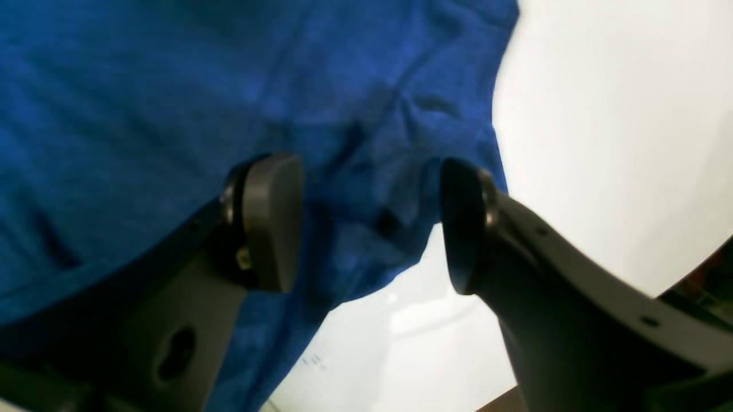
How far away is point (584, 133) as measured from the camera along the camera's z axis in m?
0.184

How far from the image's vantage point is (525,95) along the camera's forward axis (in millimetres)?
166

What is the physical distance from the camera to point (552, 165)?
0.606 ft

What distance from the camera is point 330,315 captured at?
0.175 meters

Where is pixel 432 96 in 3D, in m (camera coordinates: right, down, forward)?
(0.028, -0.047, 0.134)

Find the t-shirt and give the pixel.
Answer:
(143, 103)

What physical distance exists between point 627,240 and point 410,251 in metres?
0.178

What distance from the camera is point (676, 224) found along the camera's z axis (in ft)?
0.763

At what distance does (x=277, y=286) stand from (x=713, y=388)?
87mm

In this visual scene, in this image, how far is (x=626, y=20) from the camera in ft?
0.552

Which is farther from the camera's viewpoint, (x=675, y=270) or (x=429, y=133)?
(x=675, y=270)

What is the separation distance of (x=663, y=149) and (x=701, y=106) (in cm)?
3.7

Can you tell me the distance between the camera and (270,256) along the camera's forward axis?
0.281 feet

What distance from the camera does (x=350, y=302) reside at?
17.6 centimetres

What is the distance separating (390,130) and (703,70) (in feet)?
0.717

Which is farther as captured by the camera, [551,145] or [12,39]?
[551,145]

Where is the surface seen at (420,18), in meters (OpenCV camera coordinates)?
(0.021, -0.075, 0.125)

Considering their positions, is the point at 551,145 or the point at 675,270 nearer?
the point at 551,145
